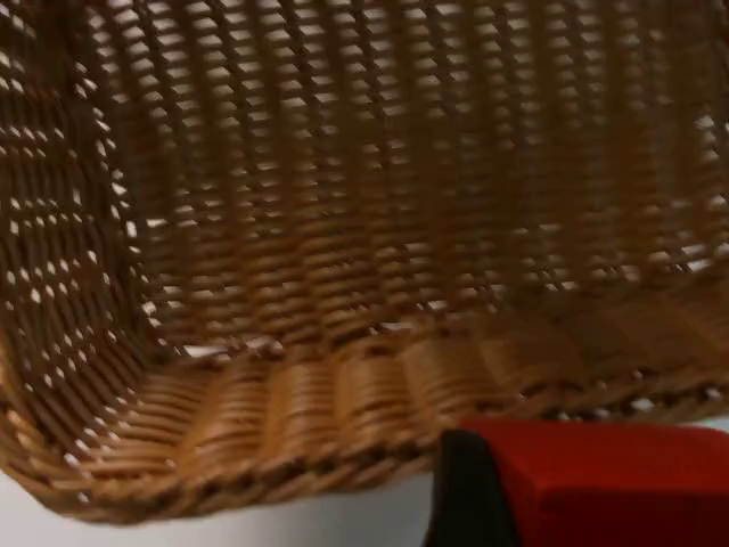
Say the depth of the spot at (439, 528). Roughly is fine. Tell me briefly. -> Estimated at 85 mm.
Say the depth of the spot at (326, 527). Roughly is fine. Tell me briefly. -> Estimated at 296 mm.
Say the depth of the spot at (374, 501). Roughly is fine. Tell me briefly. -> Estimated at 302 mm.
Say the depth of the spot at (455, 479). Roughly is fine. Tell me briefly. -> Estimated at 98 mm.
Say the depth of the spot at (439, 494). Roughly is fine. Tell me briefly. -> Estimated at 96 mm.
